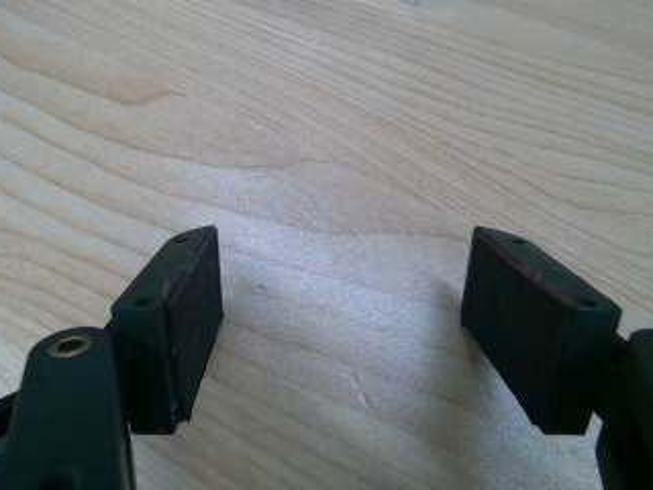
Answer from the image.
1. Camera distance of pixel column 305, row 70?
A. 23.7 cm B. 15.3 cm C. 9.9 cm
B. 15.3 cm
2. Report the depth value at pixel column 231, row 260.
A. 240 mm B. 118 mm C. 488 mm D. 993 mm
B. 118 mm
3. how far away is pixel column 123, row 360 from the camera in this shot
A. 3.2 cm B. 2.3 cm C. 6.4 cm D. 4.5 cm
C. 6.4 cm
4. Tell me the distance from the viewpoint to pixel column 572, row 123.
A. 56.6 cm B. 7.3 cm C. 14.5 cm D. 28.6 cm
C. 14.5 cm
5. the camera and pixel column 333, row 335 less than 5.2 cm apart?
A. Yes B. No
B. No
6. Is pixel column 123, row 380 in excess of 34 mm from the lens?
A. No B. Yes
B. Yes
